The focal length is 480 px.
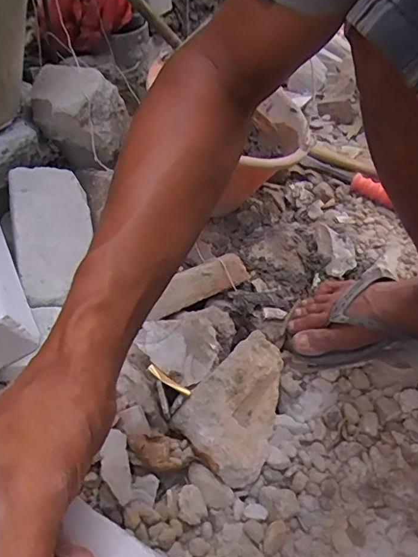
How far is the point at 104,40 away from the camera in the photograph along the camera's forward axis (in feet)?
2.802

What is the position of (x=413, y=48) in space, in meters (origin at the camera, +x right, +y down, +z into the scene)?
(0.105, -0.117, 0.247)

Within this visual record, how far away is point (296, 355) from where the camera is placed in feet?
2.007

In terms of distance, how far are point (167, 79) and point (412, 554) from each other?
0.473m

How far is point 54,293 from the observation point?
586mm

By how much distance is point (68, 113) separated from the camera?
0.630 m

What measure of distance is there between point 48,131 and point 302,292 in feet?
1.392

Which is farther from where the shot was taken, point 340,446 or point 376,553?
point 340,446

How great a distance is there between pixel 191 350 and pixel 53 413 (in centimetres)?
36.0

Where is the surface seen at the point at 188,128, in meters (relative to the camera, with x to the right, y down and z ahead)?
(-0.014, -0.103, 0.330)

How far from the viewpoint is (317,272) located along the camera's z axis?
69.9cm

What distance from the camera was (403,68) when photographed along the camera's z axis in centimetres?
25.0

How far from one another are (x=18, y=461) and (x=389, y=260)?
25.00 inches

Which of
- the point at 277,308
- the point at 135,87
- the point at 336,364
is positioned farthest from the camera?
the point at 135,87

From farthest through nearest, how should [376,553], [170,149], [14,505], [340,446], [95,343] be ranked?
1. [340,446]
2. [376,553]
3. [170,149]
4. [95,343]
5. [14,505]

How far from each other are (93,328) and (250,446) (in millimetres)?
314

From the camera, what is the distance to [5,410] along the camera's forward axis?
0.226 m

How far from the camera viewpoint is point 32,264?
1.928ft

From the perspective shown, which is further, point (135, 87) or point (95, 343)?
point (135, 87)

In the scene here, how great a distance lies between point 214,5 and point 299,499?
99.4cm

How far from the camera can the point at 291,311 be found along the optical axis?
0.649 m

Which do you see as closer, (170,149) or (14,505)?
(14,505)

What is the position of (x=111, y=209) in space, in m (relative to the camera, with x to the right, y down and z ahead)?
(-0.063, -0.044, 0.309)
